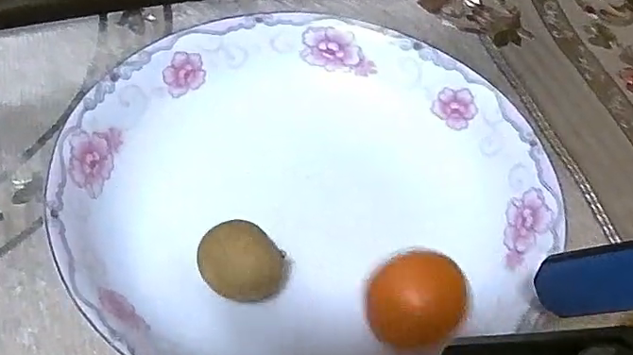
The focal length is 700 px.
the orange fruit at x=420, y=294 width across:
3 cm
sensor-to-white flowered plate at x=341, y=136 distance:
28 cm
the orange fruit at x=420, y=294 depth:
21 cm
